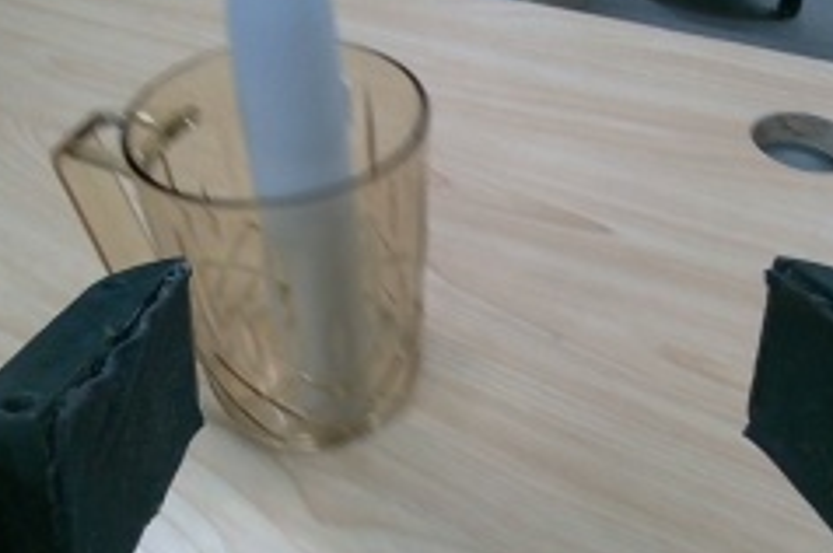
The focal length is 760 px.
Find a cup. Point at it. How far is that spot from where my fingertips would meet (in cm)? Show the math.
Where the fingertips would meet: at (468, 296), depth ≈ 11.2 cm
Cup: at (127, 152), depth ≈ 18.4 cm
Ahead = object depth − fingertip depth = 18.4 − 11.2 = 7.2 cm
Right of the fingertips ≈ -7.7 cm
Down from the fingertips ≈ -3.1 cm
Distance = √(ahead² + right² + down²) = √(7.2² + (-7.7)² + (-3.1)²) = 11.0 cm
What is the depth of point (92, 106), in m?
0.391
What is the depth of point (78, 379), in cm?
6.9
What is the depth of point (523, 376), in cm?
25.4
